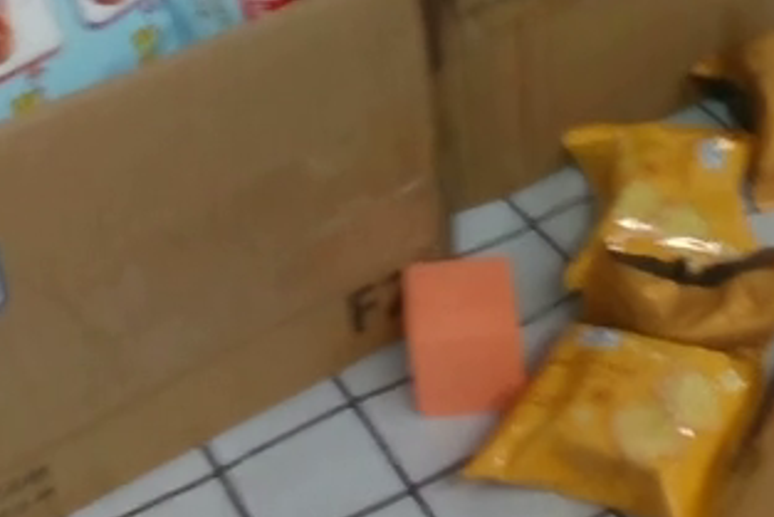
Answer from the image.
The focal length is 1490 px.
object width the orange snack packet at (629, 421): 3 in
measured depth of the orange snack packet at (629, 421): 18 in
